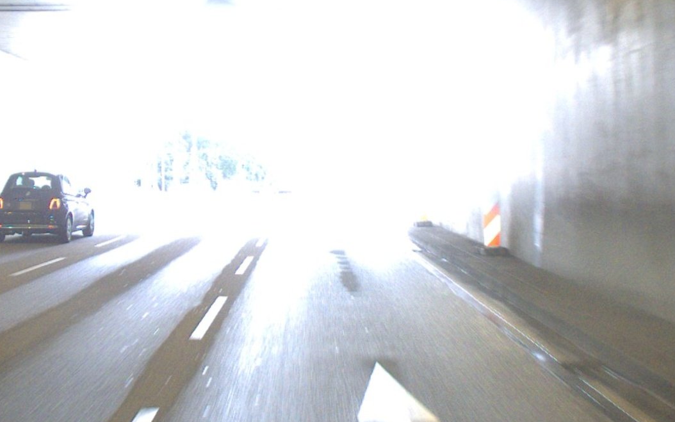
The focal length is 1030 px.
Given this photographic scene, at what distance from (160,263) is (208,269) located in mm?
1348

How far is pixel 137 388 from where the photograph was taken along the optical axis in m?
7.32

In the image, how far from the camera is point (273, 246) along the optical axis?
20.4m

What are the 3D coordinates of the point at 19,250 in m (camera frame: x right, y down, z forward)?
(-6.04, 0.72, 19.68)

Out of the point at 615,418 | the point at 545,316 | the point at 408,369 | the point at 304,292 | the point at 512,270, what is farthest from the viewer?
the point at 512,270

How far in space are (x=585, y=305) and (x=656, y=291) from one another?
0.73 meters

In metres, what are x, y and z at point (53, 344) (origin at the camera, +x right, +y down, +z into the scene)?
(-2.52, 1.12, 9.22)

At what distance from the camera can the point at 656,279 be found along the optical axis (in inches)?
399

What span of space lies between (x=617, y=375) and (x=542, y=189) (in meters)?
7.60

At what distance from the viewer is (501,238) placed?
57.9 ft

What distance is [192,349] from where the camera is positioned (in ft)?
29.3

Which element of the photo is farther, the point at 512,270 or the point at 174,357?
the point at 512,270

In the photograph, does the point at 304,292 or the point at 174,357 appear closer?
the point at 174,357

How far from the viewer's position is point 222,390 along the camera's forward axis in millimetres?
7337

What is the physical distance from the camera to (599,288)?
38.8 feet

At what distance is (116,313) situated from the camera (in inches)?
437

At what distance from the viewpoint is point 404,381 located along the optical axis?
7.56 metres

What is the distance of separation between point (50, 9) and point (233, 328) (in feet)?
51.3

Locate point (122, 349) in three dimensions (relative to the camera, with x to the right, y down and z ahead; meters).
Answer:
(-1.84, 1.13, 8.89)

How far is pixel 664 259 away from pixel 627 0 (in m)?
2.75

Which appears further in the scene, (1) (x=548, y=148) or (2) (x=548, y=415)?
(1) (x=548, y=148)

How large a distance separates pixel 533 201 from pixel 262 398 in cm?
954

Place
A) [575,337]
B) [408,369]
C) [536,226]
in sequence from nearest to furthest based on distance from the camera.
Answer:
1. [408,369]
2. [575,337]
3. [536,226]
